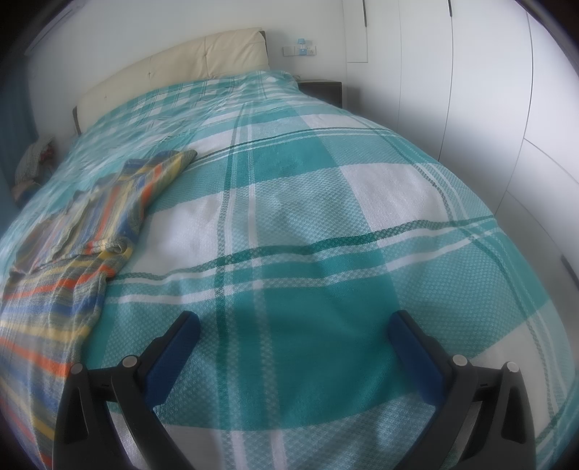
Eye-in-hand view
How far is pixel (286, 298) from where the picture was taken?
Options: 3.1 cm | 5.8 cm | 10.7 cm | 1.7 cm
10.7 cm
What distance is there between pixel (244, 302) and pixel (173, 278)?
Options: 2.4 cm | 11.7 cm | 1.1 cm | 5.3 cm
5.3 cm
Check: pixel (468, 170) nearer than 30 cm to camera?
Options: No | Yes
No
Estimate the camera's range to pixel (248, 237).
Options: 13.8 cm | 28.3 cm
13.8 cm
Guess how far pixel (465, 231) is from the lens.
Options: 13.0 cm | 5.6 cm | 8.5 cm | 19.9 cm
13.0 cm
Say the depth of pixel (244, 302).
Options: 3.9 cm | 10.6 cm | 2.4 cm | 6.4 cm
10.6 cm
